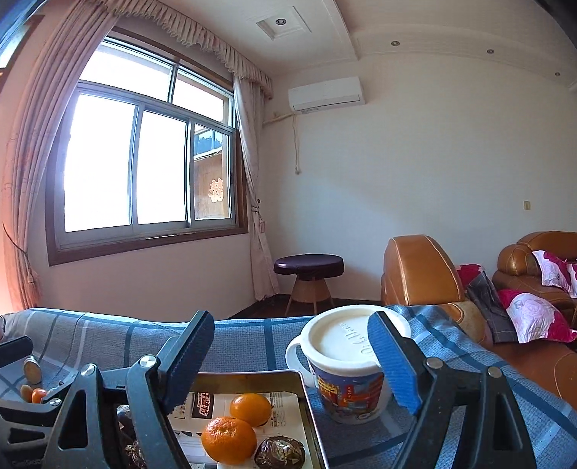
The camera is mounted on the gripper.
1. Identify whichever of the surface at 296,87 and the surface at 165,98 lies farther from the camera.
It would be the surface at 296,87.
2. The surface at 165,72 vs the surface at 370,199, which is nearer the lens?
Going with the surface at 165,72.
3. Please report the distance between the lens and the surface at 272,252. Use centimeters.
About 260 centimeters from the camera.
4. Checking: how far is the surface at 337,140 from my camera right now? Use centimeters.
224 centimeters, roughly.
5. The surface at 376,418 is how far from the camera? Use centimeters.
17 centimeters.
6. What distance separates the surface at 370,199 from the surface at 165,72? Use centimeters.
Estimated: 222 centimeters.
